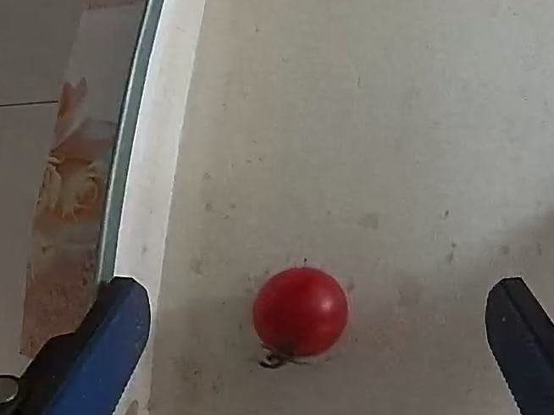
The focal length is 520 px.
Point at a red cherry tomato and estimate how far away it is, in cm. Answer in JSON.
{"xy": [300, 312], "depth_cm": 11.7}
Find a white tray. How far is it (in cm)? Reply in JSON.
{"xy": [418, 80], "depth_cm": 15.3}
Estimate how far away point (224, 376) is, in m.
0.133
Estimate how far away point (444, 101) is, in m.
0.150
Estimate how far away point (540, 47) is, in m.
0.152
